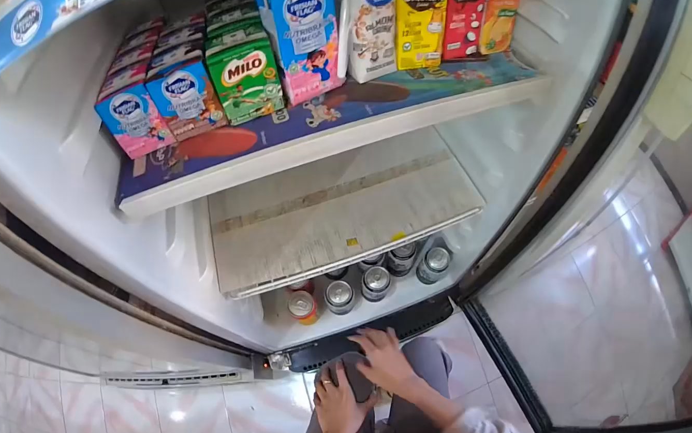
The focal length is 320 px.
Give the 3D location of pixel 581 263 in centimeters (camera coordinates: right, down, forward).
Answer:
(109.6, 24.7, 117.0)

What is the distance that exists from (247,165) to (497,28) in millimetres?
304

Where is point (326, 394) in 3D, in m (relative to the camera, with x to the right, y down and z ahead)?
(-0.026, 0.323, 0.510)

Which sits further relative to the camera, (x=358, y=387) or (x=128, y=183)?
(x=358, y=387)

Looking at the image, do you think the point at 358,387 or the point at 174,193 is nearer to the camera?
the point at 174,193

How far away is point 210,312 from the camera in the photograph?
16.54 inches

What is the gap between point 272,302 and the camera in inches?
30.84

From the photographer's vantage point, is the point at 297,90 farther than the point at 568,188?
No

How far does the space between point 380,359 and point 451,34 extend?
49.1 cm

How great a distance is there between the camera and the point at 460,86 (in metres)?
0.28

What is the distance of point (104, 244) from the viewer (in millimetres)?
216

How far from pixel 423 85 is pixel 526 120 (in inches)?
7.43

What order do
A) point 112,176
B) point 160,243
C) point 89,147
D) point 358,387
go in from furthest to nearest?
point 358,387 → point 160,243 → point 112,176 → point 89,147

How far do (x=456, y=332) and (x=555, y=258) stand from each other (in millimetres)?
532

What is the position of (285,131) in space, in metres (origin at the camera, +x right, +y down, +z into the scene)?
(-0.050, -0.071, 0.256)

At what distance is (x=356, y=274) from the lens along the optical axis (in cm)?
81.3

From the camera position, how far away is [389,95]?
0.27m

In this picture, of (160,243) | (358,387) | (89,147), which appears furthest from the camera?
(358,387)

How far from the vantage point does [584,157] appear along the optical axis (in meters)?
0.29

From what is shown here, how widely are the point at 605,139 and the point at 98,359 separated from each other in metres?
1.87

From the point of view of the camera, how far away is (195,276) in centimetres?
38.4

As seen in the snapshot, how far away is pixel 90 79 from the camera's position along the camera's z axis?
0.20 m

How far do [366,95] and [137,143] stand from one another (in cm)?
21.8
